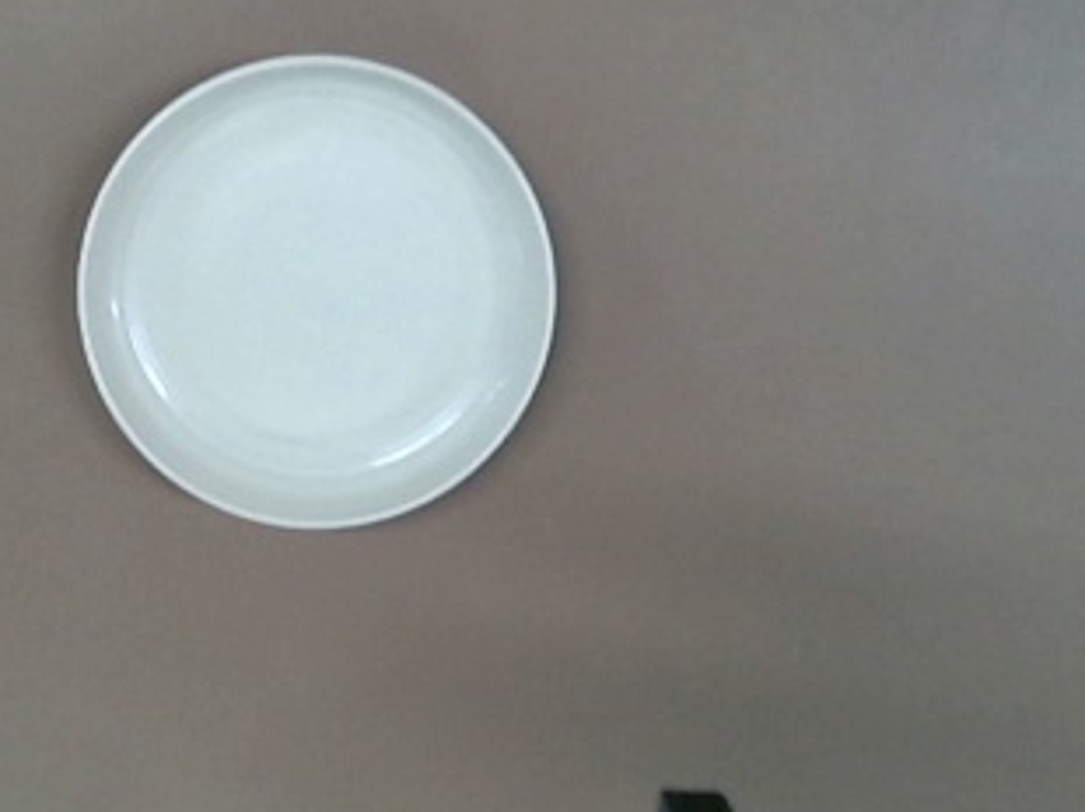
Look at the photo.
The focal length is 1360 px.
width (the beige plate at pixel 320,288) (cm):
20
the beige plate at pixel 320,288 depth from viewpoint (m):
0.58
